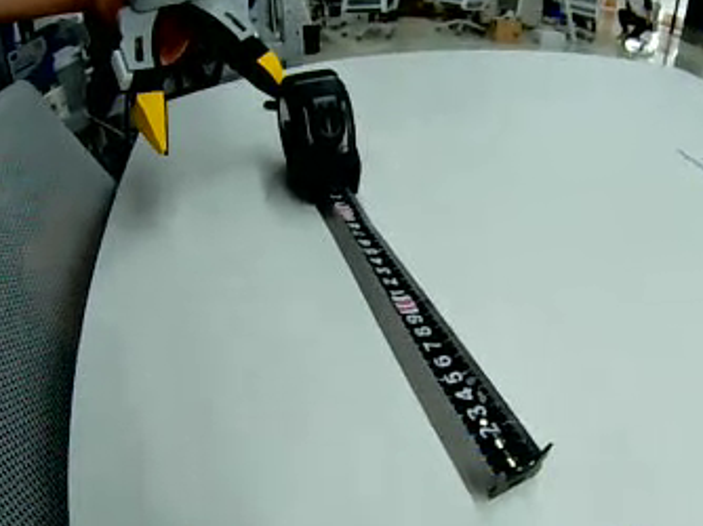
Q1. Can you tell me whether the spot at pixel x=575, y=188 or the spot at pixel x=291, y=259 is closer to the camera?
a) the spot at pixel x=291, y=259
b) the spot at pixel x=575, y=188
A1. a

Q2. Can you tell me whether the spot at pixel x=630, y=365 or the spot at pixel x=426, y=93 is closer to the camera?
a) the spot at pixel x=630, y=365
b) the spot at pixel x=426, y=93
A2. a

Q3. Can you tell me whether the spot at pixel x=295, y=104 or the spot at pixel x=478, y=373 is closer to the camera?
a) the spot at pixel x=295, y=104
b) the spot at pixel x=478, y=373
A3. b

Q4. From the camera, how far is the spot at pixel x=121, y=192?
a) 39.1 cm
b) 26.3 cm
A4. a

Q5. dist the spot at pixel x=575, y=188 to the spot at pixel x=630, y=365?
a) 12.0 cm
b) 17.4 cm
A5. b

